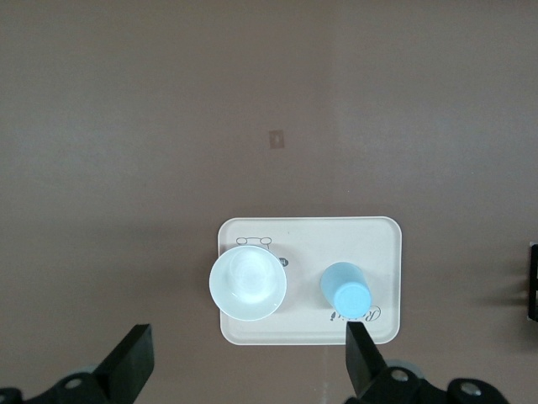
### The tray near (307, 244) sits on which side of the fingers, left or right?
(A) left (B) right
B

### For alignment with the light blue cup, would you move the gripper left or right?
(A) left (B) right
B

### how far in front of the tool tip is the light blue cup, along the approach
(A) 22.0 inches (B) 11.8 inches (C) 6.4 inches (D) 3.4 inches
B

### tcp to the tray along the approach axis, how far
(A) 15.2 inches (B) 29.9 inches (C) 7.7 inches
A

